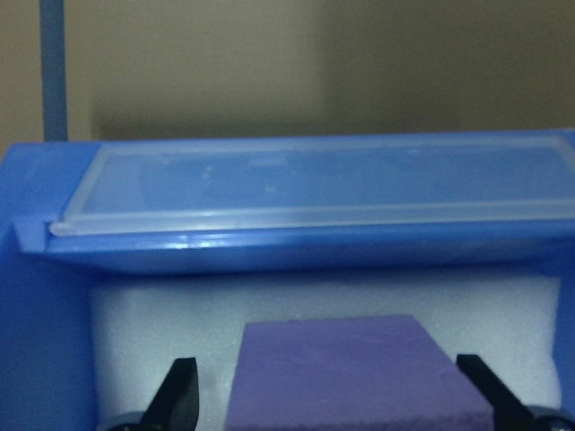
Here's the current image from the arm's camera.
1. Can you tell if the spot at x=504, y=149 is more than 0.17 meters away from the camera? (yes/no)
No.
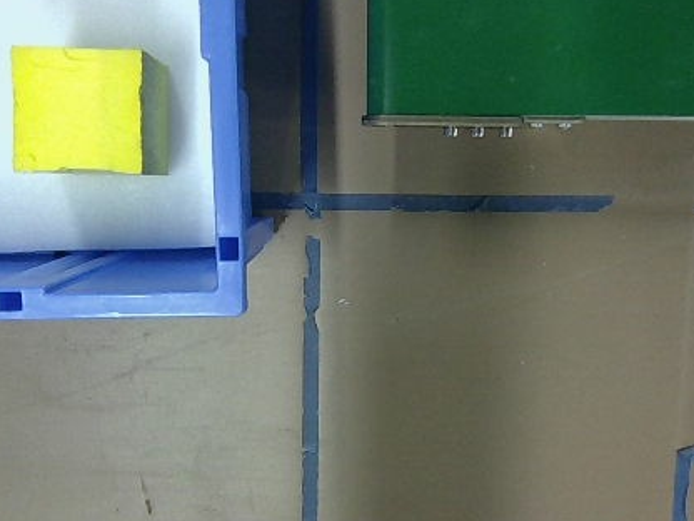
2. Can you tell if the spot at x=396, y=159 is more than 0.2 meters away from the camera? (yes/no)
Yes.
